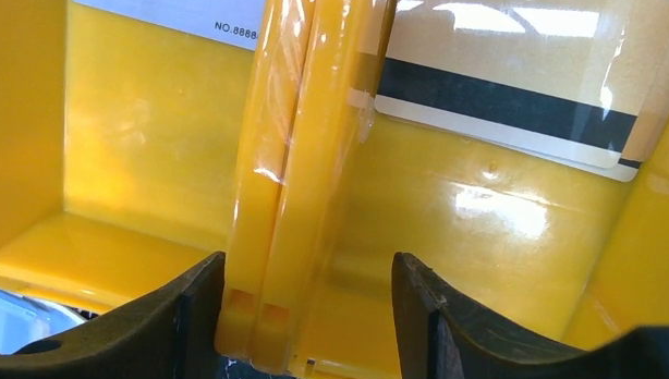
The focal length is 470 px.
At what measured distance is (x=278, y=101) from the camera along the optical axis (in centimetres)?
10.7

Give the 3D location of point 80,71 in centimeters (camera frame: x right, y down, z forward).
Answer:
(-10.0, -4.6, 18.5)

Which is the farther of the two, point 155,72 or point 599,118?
point 155,72

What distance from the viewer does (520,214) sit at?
0.175 metres

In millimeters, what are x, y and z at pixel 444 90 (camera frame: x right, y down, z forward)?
(38, -34, 166)

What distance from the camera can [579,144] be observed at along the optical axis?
16.5 cm

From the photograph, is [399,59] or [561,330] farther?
[561,330]

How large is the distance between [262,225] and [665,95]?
14.1 cm

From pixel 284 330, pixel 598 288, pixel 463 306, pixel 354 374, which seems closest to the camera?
pixel 463 306

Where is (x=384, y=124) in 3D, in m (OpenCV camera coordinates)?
(0.018, -0.023, 0.172)

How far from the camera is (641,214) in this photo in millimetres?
163

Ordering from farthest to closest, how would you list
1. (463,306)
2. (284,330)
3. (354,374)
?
(354,374) → (284,330) → (463,306)

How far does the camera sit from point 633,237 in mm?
164

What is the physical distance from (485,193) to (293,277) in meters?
0.089

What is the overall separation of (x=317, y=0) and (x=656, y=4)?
0.118 m

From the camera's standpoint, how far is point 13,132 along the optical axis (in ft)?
0.551

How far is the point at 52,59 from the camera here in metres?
0.179

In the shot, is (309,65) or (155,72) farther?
(155,72)

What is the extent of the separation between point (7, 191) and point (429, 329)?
6.25 inches

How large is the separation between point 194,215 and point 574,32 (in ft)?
0.506

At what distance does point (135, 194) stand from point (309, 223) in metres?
0.110

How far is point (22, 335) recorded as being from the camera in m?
0.226

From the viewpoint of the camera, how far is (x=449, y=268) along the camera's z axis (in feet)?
0.607
